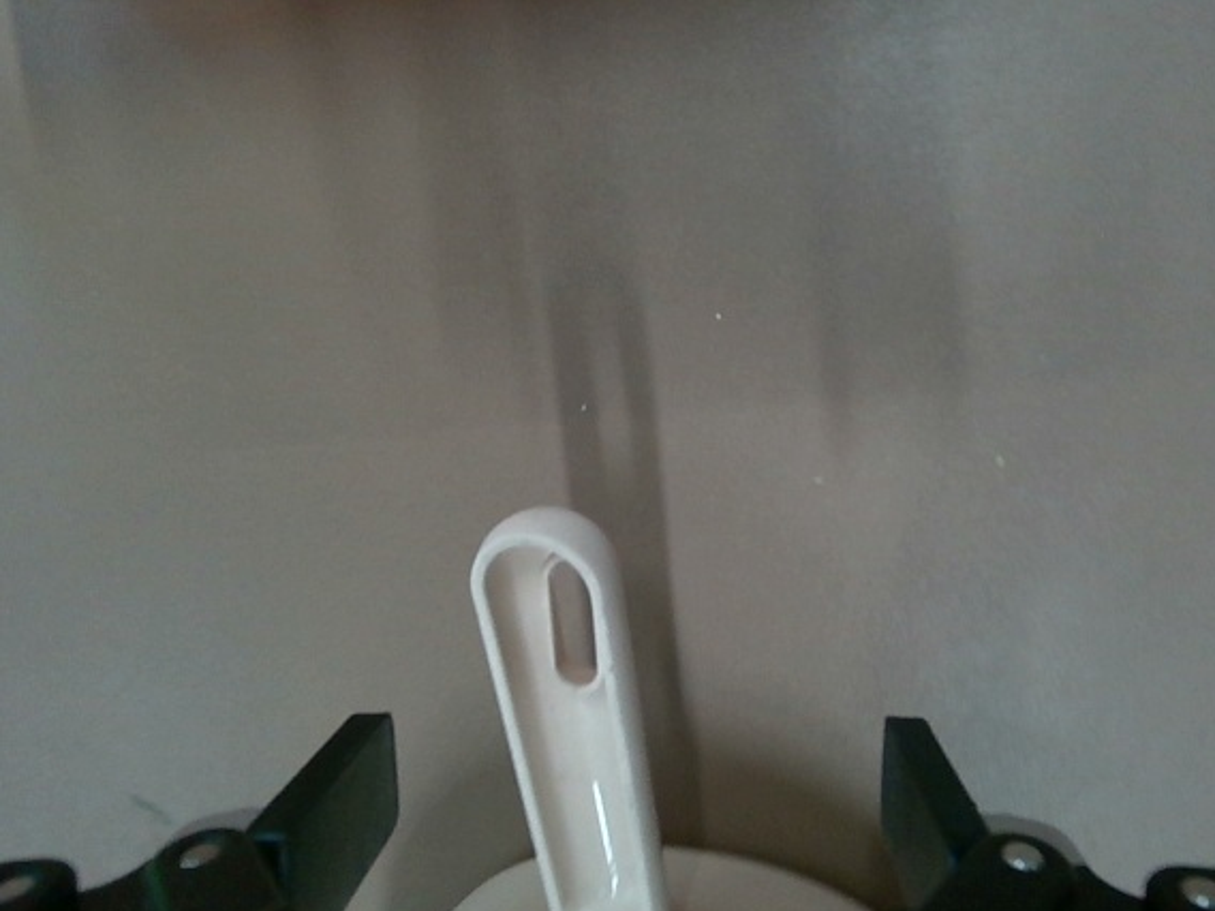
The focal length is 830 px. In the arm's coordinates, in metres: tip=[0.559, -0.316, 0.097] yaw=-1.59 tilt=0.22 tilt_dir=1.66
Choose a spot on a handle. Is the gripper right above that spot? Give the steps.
Handle: at (563, 687)
Going straight down, the gripper lands at: (729, 610)
Gap right in the image ≈ -0.022 m
Gap up in the image ≈ 0.009 m (as if seen from straight overhead; perspective puts the point's pixel below the landing spot)
Image right, in the arm's axes = (cos(yaw), sin(yaw)) = (cos(-1.59), sin(-1.59)) = (-0.019, -1.000)
Image up, in the arm's axes = (-sin(yaw), cos(yaw)) = (1.000, -0.019)
Move = gap right × image right + gap up × image up = -0.022 × (-0.019, -1.000) + 0.009 × (1.000, -0.019) = (0.009, 0.022) m
Goal = tip + move = (0.559, -0.316) + (0.009, 0.022) = (0.568, -0.294) m
Length of the move = √(0.009² + 0.022²) = 0.024 m
Lined up (within 0.02 m)? 0.024 ≥ 0.02, so no
